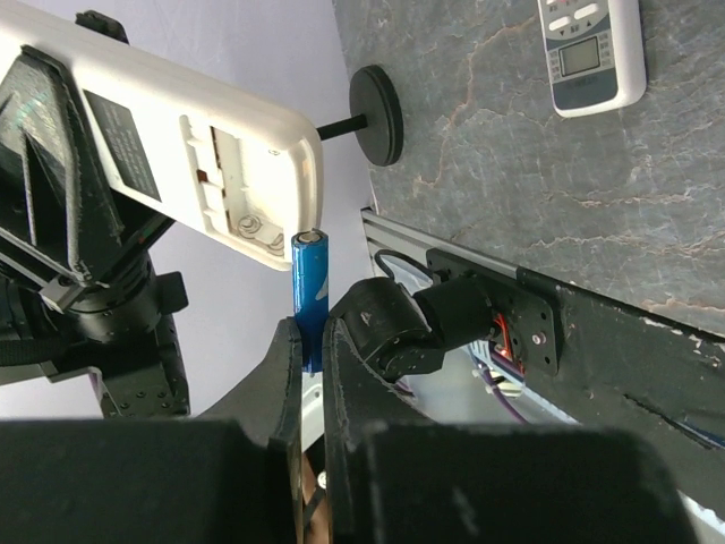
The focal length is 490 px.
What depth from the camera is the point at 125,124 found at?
0.426 ft

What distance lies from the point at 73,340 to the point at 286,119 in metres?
0.240

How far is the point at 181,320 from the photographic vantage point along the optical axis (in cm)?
68.2

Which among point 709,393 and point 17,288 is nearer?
point 17,288

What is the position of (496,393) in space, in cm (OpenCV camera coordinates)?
(13.6, 12.4, 51.2)

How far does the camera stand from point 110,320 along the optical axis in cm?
26.1

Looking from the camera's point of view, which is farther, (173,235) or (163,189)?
(173,235)

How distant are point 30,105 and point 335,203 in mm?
608

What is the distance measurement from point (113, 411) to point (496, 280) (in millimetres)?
321

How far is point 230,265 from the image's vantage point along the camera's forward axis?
68.9 cm

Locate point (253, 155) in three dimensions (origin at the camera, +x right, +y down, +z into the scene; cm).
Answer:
(-2.8, -3.0, 12.2)

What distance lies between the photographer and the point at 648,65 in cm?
26.2

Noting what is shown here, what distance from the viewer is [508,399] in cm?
50.2

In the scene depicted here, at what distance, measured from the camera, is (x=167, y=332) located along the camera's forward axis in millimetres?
327

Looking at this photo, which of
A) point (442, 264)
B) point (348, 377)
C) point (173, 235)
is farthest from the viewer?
point (173, 235)

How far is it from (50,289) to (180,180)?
0.088m

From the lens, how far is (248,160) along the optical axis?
0.414 ft

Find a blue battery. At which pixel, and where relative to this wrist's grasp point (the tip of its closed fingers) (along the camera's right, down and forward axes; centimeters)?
(310, 283), offset (0.1, -1.5, -2.3)
